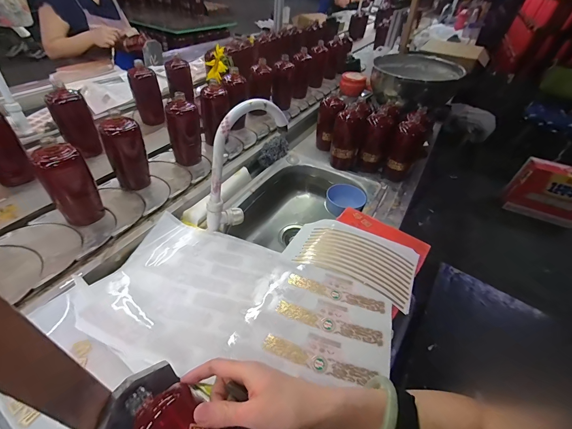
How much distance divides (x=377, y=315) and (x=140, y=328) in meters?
0.412

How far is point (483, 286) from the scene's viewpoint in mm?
1071

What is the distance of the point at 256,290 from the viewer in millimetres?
537

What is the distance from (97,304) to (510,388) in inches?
43.89

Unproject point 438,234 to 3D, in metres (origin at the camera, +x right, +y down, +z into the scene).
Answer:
(1.048, 0.141, 1.936)

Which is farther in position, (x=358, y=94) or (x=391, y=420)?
(x=358, y=94)

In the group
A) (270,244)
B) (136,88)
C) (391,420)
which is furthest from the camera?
(136,88)

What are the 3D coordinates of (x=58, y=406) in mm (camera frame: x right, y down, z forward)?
(-204, 173, 253)

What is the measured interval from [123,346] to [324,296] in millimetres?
343

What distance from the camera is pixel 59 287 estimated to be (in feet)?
1.698

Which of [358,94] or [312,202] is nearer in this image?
[312,202]

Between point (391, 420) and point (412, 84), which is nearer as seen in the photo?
point (391, 420)

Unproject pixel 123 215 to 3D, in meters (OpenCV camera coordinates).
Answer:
(-0.378, 0.001, 0.656)

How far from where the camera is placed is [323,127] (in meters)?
0.965

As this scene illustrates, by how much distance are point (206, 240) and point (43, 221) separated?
14.27 inches

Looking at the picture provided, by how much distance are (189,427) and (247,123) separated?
918 millimetres

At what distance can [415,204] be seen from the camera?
193.9 cm

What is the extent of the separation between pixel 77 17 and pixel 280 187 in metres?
1.365

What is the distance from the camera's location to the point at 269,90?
108.6cm

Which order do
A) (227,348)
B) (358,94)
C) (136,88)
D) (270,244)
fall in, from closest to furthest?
(227,348) < (270,244) < (136,88) < (358,94)

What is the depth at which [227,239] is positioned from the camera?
0.628 meters

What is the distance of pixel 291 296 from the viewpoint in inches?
21.10

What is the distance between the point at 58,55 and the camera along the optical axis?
1.332 meters
